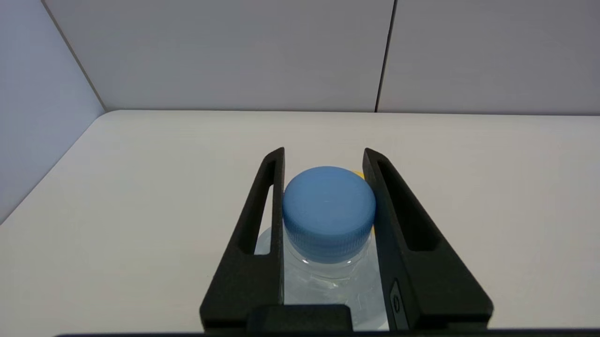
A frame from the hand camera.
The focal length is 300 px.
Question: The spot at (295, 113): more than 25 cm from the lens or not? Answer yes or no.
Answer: yes

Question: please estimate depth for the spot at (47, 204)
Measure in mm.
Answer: Its depth is about 333 mm.

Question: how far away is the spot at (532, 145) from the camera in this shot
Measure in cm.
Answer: Close to 39.2 cm.

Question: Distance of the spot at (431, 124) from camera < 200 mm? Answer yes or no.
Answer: no

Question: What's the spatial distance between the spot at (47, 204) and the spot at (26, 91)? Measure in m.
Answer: They're about 0.131 m apart.

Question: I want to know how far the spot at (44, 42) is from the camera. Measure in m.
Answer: Depth: 0.359 m.

